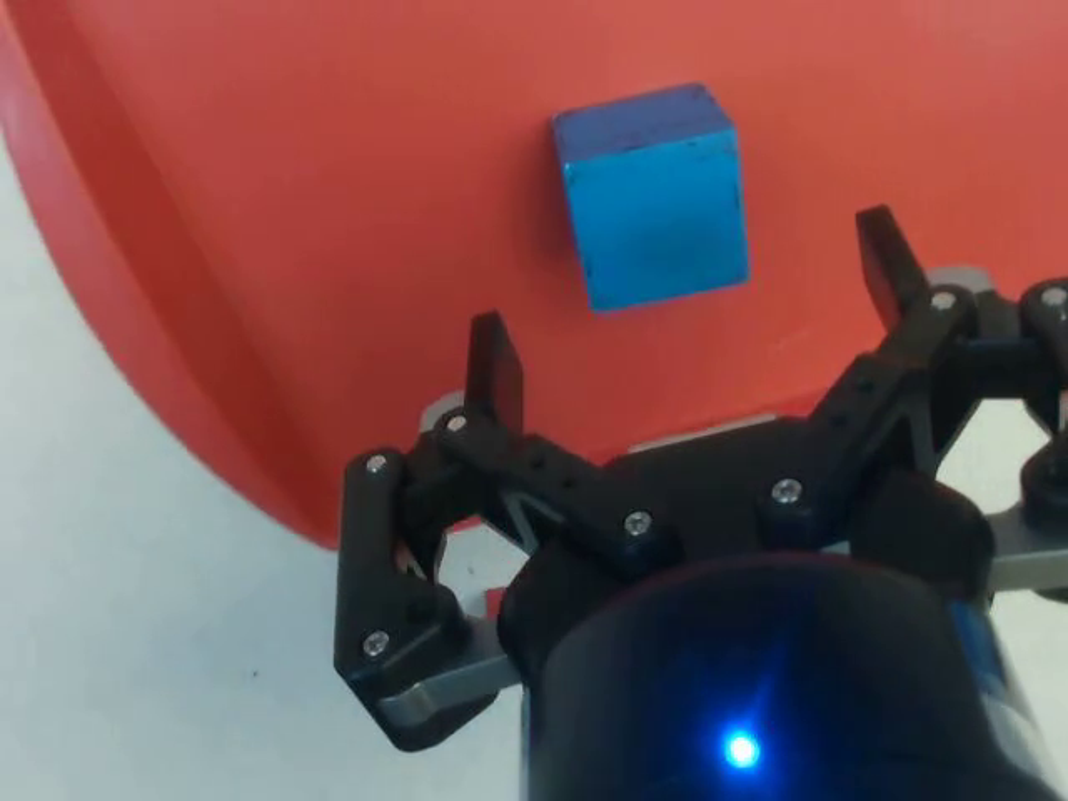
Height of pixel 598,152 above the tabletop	4.8 centimeters
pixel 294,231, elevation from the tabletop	0.0 centimeters
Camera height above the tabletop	33.1 centimeters
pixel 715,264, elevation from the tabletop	5.3 centimeters
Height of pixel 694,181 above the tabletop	5.3 centimeters
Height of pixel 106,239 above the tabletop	2.9 centimeters
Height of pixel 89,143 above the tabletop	2.1 centimeters
